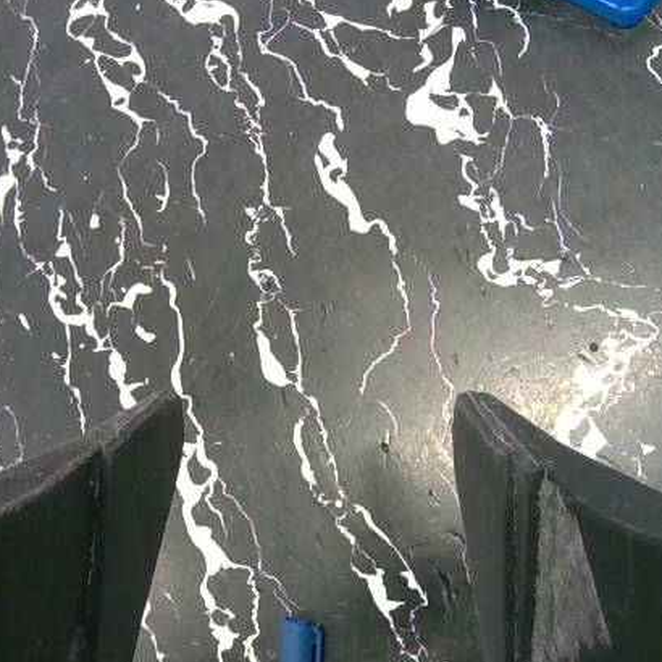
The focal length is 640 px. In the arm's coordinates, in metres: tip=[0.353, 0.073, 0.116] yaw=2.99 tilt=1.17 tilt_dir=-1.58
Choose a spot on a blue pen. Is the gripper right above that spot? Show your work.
Blue pen: at (302, 636)
Going straight down, the gripper lands at: (408, 442)
Error right in the image ≈ -0.039 m
Error up in the image ≈ -0.069 m
Image right, in the arm's axes = (cos(yaw), sin(yaw)) = (cos(2.99), sin(2.99)) = (-0.989, 0.151)
Image up, in the arm's axes = (-sin(yaw), cos(yaw)) = (-0.151, -0.989)
Move = error right × image right + error up × image up = -0.039 × (-0.989, 0.151) + (-0.069) × (-0.151, -0.989) = (0.049, 0.062) m
Goal = tip + move = (0.353, 0.073) + (0.049, 0.062) = (0.402, 0.135) m
Distance to move = √(0.049² + 0.062²) = 0.079 m
Lined up (within 0.02 m)? 0.079 ≥ 0.02, so no
